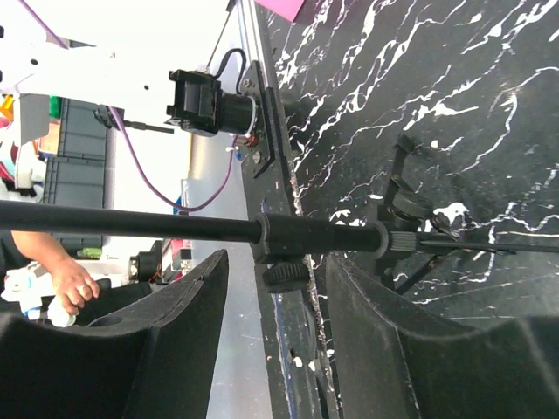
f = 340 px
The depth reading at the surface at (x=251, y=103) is 54 cm.
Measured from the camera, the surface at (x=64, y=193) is 228 cm away.
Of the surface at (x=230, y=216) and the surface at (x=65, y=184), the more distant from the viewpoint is the surface at (x=65, y=184).
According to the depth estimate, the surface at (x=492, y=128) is 23 cm from the camera.
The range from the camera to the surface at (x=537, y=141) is 20 cm.
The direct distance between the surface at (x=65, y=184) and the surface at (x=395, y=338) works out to 267 cm.
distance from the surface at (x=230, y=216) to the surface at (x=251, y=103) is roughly 22 cm
